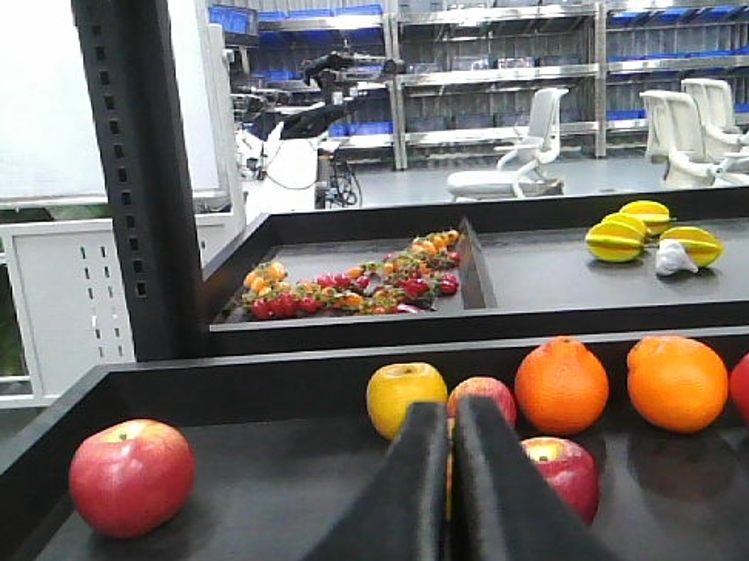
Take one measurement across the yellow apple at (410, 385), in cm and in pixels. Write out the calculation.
True size: about 7.7 cm
Opposite edges: (369, 414), (435, 369)
Size in the image = sqrt((435 - 369)^2 + (414 - 369)^2) = 80 px
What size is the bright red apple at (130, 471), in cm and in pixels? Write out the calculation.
True size: about 8.4 cm
Opposite edges: (113, 427), (153, 528)
Size in the image = sqrt((153 - 113)^2 + (528 - 427)^2) = 109 px
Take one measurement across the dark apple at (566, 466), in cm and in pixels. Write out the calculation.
True size: about 6.5 cm
Opposite edges: (540, 436), (597, 501)
Size in the image = sqrt((597 - 540)^2 + (501 - 436)^2) = 86 px
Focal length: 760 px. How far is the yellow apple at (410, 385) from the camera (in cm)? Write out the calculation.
Depth = focal length * true size / size in the image = 760 * 7.7 / 80 = 73.2 cm
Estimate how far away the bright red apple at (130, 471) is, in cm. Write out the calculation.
Depth = focal length * true size / size in the image = 760 * 8.4 / 109 = 58.6 cm
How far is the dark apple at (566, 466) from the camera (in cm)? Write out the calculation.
Depth = focal length * true size / size in the image = 760 * 6.5 / 86 = 57.4 cm
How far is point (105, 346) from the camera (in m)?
1.597
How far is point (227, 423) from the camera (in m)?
0.811
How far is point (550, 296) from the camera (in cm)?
115.5
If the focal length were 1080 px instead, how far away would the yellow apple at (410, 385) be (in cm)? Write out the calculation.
Depth = focal length * true size / size in the image = 1080 * 7.7 / 80 = 104.0 cm
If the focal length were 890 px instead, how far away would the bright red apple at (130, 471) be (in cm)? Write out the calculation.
Depth = focal length * true size / size in the image = 890 * 8.4 / 109 = 68.6 cm
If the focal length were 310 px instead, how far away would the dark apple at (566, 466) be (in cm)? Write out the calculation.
Depth = focal length * true size / size in the image = 310 * 6.5 / 86 = 23.4 cm
